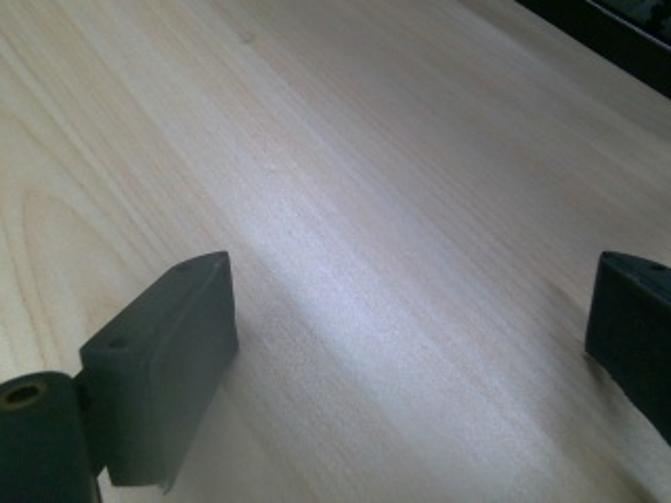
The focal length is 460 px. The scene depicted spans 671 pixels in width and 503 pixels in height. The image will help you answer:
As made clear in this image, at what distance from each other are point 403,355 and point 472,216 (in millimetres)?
41

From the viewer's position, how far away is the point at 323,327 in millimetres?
105

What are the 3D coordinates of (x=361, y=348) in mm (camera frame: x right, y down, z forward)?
(6, 22, 102)

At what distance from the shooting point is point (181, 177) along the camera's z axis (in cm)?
13.0

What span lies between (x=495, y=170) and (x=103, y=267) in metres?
0.105

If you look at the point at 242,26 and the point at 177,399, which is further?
the point at 242,26

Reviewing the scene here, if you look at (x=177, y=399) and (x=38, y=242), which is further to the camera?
(x=38, y=242)

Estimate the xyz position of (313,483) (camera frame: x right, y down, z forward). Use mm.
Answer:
(-4, 46, 90)

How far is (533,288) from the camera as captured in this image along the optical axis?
0.105 metres

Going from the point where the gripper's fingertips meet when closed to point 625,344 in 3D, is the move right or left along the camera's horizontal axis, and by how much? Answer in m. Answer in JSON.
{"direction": "right", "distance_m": 0.033}

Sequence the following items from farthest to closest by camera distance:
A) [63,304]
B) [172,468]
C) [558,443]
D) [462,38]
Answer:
[462,38] > [63,304] > [558,443] > [172,468]

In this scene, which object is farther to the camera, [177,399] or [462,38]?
[462,38]

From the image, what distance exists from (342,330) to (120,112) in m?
0.099

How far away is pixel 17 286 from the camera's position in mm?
118

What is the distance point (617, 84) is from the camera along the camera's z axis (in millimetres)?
134

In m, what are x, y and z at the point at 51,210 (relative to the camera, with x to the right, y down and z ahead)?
(-0.076, -0.011, 0.128)

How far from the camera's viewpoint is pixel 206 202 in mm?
125

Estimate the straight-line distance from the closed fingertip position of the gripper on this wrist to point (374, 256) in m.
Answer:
0.009

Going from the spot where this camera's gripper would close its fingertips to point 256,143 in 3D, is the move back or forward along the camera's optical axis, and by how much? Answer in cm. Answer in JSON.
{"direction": "forward", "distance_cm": 2.3}

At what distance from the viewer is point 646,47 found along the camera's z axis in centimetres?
12.9

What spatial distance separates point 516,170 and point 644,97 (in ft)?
0.167

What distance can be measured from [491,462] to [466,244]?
0.050 meters

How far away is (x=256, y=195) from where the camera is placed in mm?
125

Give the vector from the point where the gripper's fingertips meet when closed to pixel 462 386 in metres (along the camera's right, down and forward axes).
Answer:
(0.010, 0.023, -0.015)

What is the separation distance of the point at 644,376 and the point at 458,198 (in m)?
0.062

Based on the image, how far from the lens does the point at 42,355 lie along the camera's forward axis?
108 mm

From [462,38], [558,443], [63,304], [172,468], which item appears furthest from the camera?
[462,38]
